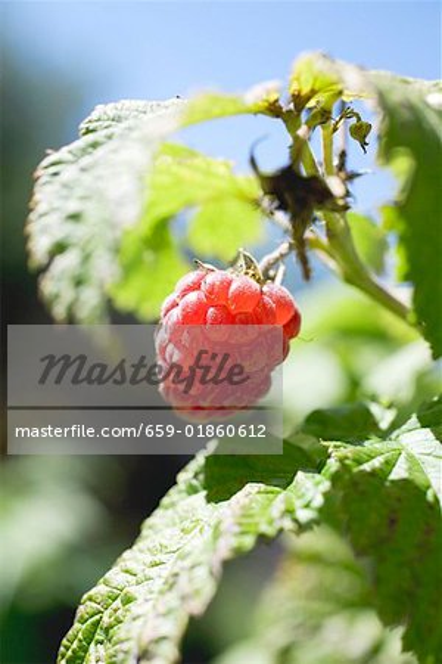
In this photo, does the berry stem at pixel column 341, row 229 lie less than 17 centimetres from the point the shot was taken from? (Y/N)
N
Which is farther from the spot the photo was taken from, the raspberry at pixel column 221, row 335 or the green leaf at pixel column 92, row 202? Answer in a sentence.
I think the raspberry.
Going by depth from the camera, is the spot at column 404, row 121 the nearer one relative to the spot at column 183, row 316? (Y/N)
Y
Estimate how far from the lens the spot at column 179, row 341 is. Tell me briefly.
Roughly 22 centimetres.
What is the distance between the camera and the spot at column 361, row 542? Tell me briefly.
19 centimetres, roughly.
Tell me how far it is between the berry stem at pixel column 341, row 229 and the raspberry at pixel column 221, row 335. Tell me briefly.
roughly 2 centimetres
